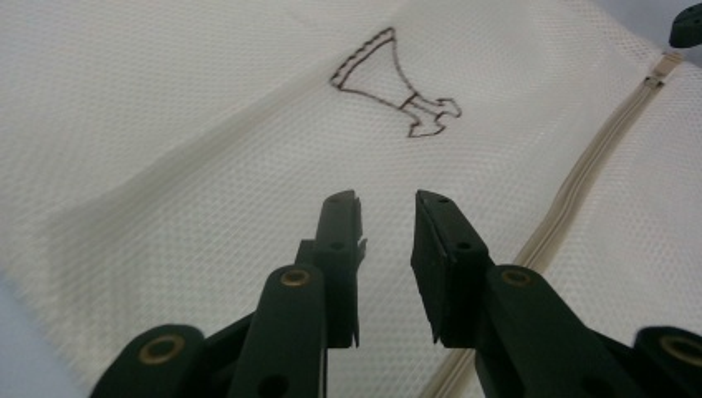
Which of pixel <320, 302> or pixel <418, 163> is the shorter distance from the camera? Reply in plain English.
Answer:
Looks like pixel <320, 302>.
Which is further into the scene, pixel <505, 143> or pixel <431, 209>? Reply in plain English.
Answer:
Pixel <505, 143> is farther.
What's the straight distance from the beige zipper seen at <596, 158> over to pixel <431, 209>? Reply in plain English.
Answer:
Somewhere around 20.2 cm.
